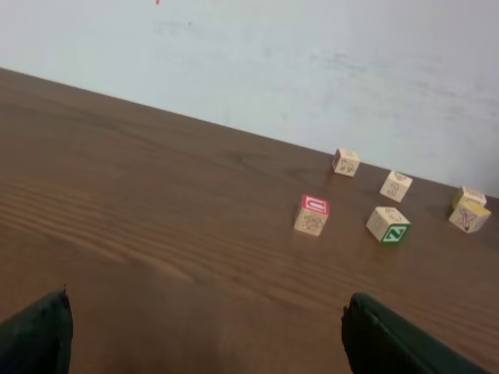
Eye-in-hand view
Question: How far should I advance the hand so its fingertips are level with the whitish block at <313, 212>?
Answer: 10.9 inches or so.

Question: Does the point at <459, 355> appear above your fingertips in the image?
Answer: No.

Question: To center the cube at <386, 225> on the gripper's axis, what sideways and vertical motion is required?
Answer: The sideways and vertical offset from the gripper's axis to the cube at <386, 225> is 8.0 inches to the right and 6.2 inches down.

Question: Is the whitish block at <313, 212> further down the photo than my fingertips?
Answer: No.

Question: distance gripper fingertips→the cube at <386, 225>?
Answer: Estimated at 15.1 inches.

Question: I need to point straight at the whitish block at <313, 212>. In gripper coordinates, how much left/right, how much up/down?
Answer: Move the gripper 4.5 inches to the right and 5.4 inches down.

